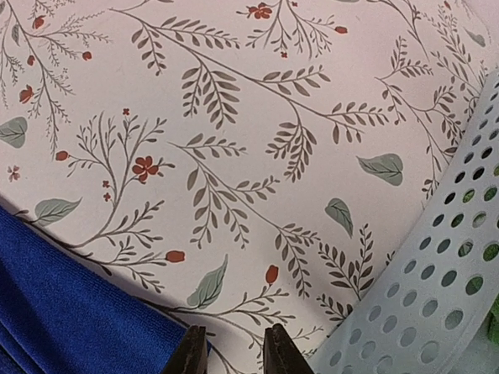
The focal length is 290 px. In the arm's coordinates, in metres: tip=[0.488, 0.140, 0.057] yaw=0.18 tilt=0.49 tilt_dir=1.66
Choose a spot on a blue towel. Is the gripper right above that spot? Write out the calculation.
Blue towel: at (49, 328)
Spot straight below the gripper: (230, 295)
Offset right in the picture ≈ -0.107 m
Offset up in the picture ≈ -0.025 m
Picture right, in the arm's axes = (cos(yaw), sin(yaw)) = (cos(0.18), sin(0.18)) = (0.984, 0.179)
Picture up, in the arm's axes = (-sin(yaw), cos(yaw)) = (-0.179, 0.984)
Move = offset right × picture right + offset up × picture up = -0.107 × (0.984, 0.179) + (-0.025) × (-0.179, 0.984) = (-0.101, -0.044) m
New position = tip + move = (0.488, 0.140) + (-0.101, -0.044) = (0.387, 0.096) m
Distance to move = √((-0.101)² + (-0.044)²) = 0.110 m
Lined up (within 0.02 m)? 0.110 ≥ 0.02, so no
